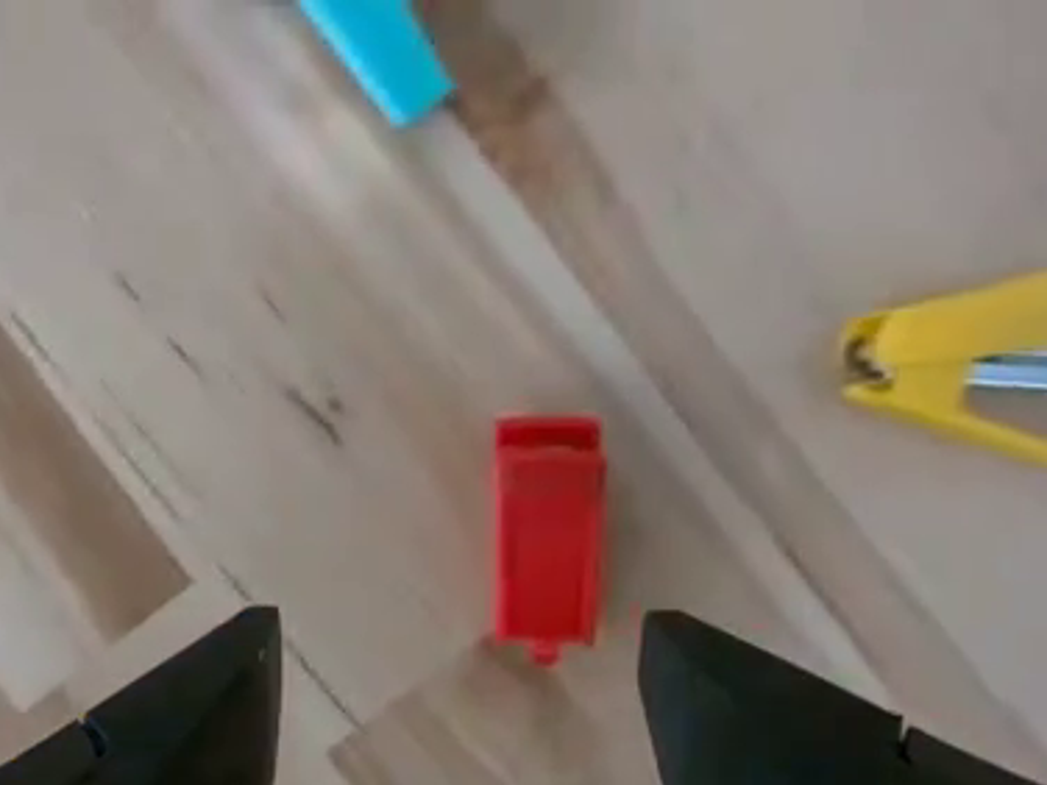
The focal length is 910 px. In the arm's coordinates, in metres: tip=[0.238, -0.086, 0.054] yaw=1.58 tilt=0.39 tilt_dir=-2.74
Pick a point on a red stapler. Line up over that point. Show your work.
Red stapler: at (549, 530)
Going straight down, the gripper lands at: (496, 627)
Gap right in the image: about 0.009 m
Gap up in the image: about 0.016 m
Image right, in the arm's axes = (cos(yaw), sin(yaw)) = (cos(1.58), sin(1.58)) = (-0.009, 1.000)
Image up, in the arm's axes = (-sin(yaw), cos(yaw)) = (-1.000, -0.009)
Move = gap right * image right + gap up * image up = 0.009 * (-0.009, 1.000) + 0.016 * (-1.000, -0.009) = (-0.016, 0.009) m
Target = tip + move = (0.238, -0.086) + (-0.016, 0.009) = (0.222, -0.077) m
Distance to move = sqrt((-0.016)^2 + 0.009^2) = 0.018 m
Already lined up (within 0.02 m)? 0.018 < 0.02, so yes
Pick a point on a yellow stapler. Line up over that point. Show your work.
Yellow stapler: at (989, 357)
Going straight down, the gripper lands at: (496, 627)
Gap right in the image: about 0.076 m
Gap up in the image: about 0.043 m
Image right, in the arm's axes = (cos(yaw), sin(yaw)) = (cos(1.58), sin(1.58)) = (-0.009, 1.000)
Image up, in the arm's axes = (-sin(yaw), cos(yaw)) = (-1.000, -0.009)
Move = gap right * image right + gap up * image up = 0.076 * (-0.009, 1.000) + 0.043 * (-1.000, -0.009) = (-0.044, 0.076) m
Target = tip + move = (0.238, -0.086) + (-0.044, 0.076) = (0.194, -0.010) m
Distance to move = sqrt((-0.044)^2 + 0.076^2) = 0.088 m
Already lined up (within 0.02 m)? 0.088 >= 0.02, so no
